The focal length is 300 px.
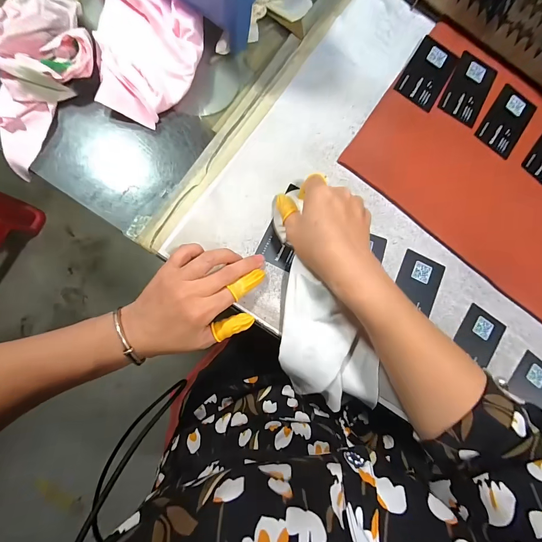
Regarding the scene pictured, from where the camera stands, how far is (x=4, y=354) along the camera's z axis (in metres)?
0.24

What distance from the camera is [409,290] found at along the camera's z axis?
330 millimetres

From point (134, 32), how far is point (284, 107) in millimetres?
173

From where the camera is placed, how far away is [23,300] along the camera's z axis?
1008 millimetres

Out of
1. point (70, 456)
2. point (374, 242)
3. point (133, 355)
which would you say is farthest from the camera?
point (70, 456)

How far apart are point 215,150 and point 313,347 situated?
226mm

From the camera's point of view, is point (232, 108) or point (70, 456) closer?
point (232, 108)

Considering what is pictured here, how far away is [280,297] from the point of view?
0.999 ft

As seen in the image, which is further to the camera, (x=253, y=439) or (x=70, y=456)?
(x=70, y=456)

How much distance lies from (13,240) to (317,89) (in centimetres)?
107.9

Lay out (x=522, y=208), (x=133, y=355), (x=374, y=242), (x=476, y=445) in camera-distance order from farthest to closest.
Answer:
(x=522, y=208), (x=374, y=242), (x=133, y=355), (x=476, y=445)

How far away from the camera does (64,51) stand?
0.28m

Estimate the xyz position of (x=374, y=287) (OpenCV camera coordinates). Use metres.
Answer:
(0.085, 0.014, 0.243)

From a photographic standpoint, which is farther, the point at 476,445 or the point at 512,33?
the point at 512,33

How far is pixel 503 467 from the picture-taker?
20.7 centimetres

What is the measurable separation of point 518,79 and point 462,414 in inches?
16.12

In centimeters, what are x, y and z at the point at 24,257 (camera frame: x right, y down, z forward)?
(-80.4, -4.5, 97.4)

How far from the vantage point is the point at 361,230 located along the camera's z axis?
26.2 cm

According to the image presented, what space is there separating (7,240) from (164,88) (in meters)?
0.97

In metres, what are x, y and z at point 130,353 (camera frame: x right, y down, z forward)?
(-0.124, 0.072, 0.263)

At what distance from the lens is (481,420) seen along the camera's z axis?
0.719 ft

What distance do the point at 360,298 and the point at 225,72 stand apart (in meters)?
0.30

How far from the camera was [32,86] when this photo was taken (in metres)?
0.27
